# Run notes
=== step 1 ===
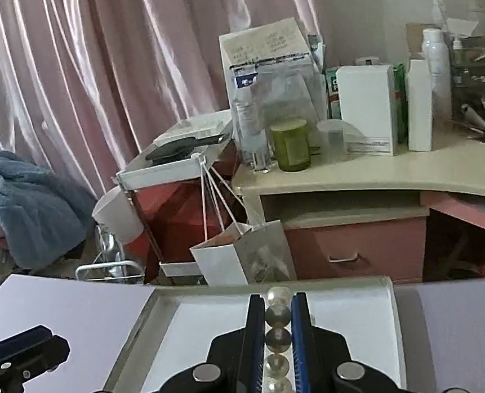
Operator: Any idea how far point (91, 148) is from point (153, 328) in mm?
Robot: About 897 mm
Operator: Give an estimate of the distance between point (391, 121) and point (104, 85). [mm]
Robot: About 831 mm
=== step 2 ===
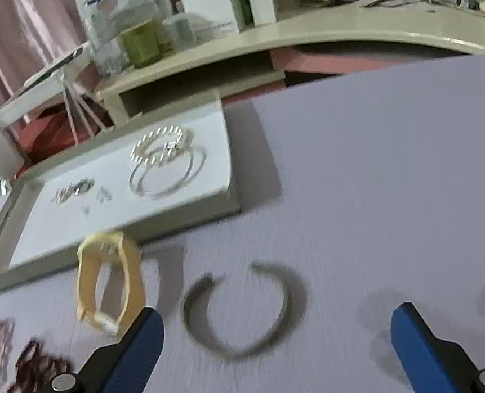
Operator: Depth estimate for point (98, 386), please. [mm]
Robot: About 71 mm
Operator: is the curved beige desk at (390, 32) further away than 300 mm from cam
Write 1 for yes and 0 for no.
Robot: 1
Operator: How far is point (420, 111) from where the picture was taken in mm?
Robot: About 300 mm
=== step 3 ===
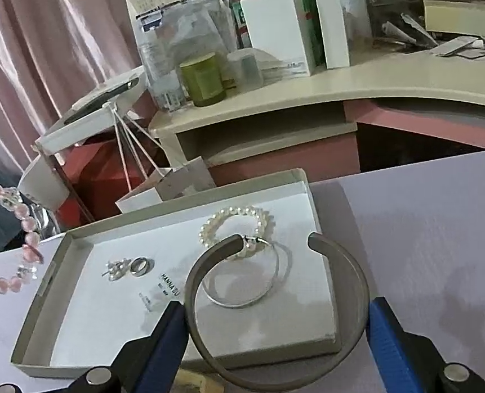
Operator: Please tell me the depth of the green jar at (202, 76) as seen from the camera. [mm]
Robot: About 651 mm
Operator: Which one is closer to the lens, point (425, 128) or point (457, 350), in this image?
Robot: Point (457, 350)
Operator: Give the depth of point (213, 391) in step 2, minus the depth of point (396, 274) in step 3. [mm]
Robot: -71 mm
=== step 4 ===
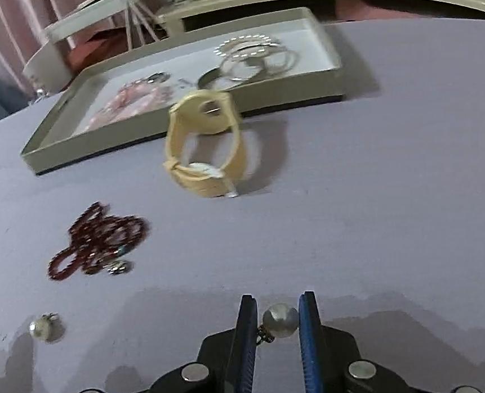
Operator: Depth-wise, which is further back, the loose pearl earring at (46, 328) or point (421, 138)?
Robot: Point (421, 138)
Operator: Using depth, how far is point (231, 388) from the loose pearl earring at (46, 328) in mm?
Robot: About 152 mm
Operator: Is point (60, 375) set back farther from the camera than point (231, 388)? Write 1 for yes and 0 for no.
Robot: 1
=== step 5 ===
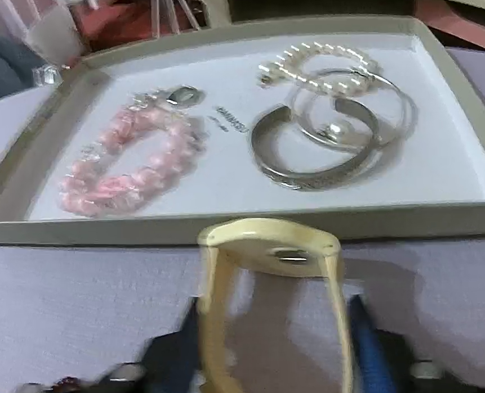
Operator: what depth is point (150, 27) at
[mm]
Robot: About 594 mm
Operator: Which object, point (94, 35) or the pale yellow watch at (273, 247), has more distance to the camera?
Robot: Point (94, 35)
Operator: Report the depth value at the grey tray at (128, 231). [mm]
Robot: About 149 mm
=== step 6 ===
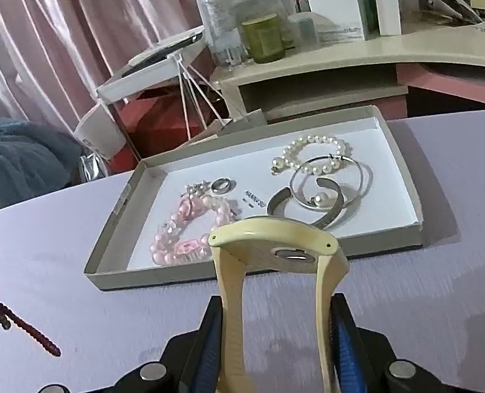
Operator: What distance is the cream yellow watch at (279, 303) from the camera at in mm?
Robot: About 241 mm
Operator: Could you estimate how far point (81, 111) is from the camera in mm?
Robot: About 1123 mm
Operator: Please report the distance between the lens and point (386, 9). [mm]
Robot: About 622 mm
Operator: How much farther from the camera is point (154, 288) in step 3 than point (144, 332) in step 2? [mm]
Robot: 209 mm
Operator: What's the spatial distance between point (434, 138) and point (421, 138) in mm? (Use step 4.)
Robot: About 9 mm
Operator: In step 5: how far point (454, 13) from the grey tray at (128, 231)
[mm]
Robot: About 589 mm
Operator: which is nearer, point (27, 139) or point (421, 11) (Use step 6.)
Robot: Point (421, 11)
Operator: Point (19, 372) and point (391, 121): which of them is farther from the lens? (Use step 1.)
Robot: Point (391, 121)
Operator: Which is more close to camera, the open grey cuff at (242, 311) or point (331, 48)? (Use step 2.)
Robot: The open grey cuff at (242, 311)
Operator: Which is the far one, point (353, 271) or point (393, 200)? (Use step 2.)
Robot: Point (393, 200)
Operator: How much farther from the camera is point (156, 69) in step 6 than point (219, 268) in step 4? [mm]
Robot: 478 mm
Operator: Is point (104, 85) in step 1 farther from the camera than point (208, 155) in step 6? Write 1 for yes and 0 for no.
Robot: 1
